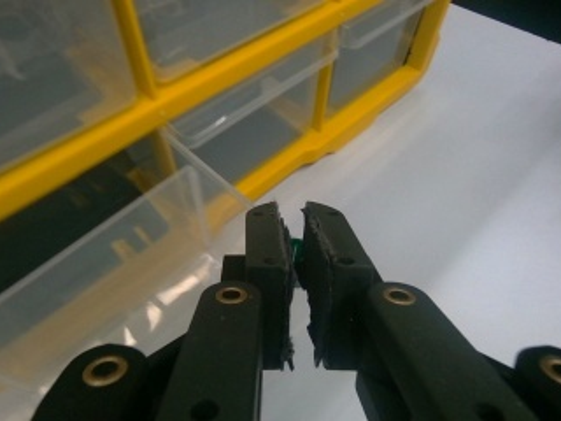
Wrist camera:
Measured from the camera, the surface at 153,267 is 20 centimetres away.
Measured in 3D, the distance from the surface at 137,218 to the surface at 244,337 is 11 centimetres.
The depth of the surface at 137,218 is 16 centimetres.
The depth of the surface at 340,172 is 30 centimetres.
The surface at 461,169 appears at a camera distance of 31 centimetres.
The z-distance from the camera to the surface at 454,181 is 30 centimetres.
